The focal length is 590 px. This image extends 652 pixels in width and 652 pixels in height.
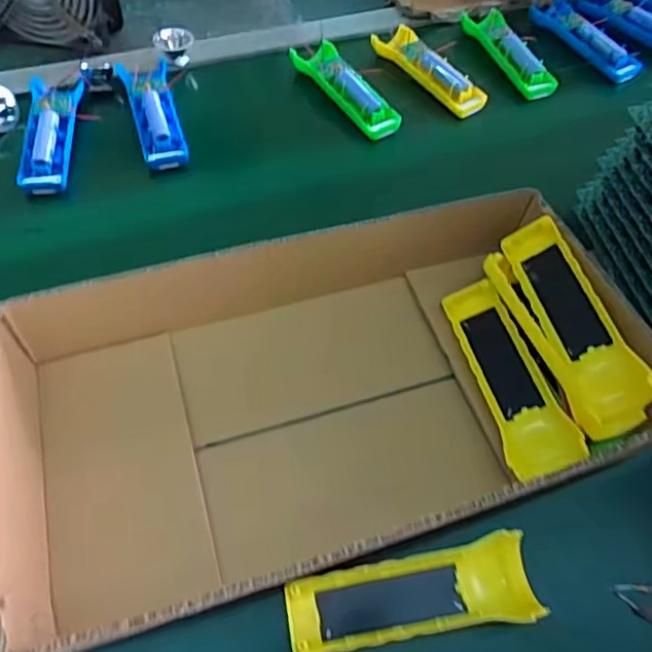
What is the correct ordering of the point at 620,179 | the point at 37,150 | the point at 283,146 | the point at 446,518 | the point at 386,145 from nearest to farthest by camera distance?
the point at 446,518, the point at 620,179, the point at 37,150, the point at 386,145, the point at 283,146

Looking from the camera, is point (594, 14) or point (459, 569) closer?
point (459, 569)

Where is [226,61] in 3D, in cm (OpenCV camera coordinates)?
(-11.6, -30.9, 69.0)

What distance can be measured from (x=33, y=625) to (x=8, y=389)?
0.467 ft

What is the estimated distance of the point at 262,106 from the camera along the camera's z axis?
0.693 metres

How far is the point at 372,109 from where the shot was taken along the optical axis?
620 millimetres

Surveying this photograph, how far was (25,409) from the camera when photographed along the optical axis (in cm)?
40.7

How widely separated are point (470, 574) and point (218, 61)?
0.598 meters

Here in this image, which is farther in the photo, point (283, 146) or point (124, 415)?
point (283, 146)

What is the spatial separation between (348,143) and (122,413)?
378mm

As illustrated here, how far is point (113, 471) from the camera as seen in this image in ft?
1.345

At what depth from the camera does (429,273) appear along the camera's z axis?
49.1 cm

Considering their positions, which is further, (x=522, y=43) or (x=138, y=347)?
(x=522, y=43)

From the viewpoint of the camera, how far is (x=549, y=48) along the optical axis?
28.72 inches

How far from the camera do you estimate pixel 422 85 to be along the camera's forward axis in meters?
0.660

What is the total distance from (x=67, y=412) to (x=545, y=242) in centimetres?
37.9

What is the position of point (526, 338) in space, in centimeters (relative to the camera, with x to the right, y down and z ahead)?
(14.6, 0.9, 43.1)

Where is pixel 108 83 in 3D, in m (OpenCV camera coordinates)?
(-0.238, -0.265, 0.647)

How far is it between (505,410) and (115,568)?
29.0cm

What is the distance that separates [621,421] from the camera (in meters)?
0.388

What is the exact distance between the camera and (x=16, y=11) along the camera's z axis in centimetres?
65.7

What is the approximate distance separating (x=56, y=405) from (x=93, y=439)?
39 mm

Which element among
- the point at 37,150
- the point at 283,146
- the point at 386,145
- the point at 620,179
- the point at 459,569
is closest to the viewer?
the point at 459,569
